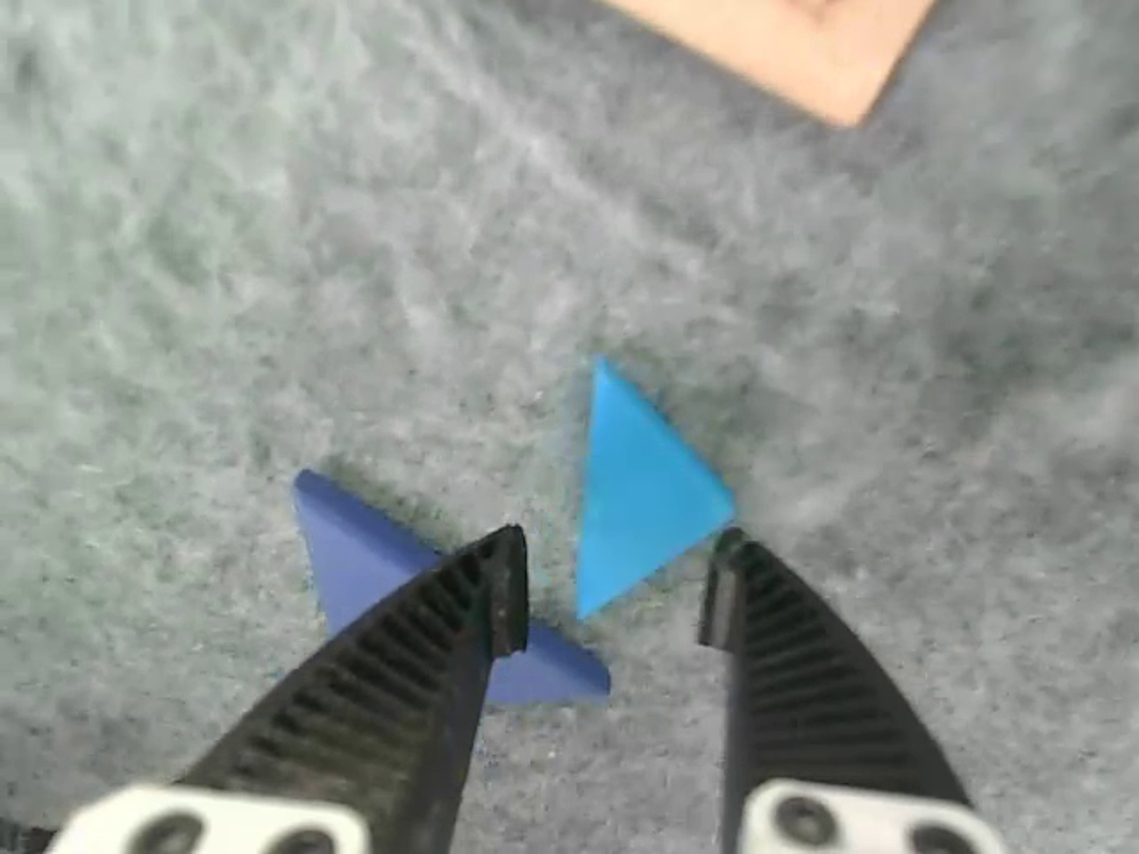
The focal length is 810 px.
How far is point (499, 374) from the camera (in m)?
0.129
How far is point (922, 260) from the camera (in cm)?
11.9
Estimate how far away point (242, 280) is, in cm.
12.4
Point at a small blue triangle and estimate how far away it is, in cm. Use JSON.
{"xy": [654, 499], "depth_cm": 13.1}
